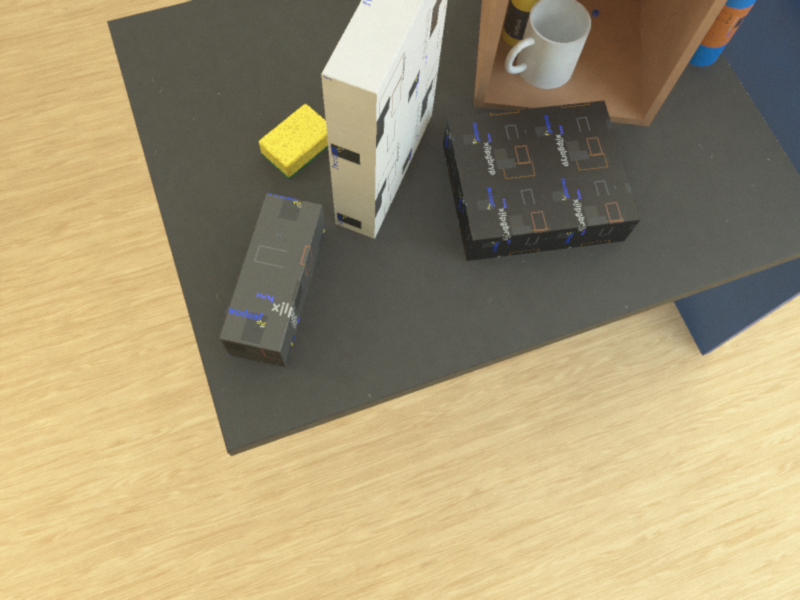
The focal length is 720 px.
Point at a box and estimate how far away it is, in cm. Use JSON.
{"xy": [538, 180], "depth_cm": 90.2}
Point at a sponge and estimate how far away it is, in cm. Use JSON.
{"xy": [295, 141], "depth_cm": 94.3}
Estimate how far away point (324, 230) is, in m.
0.93
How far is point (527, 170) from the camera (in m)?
0.91
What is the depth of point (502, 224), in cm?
87.8
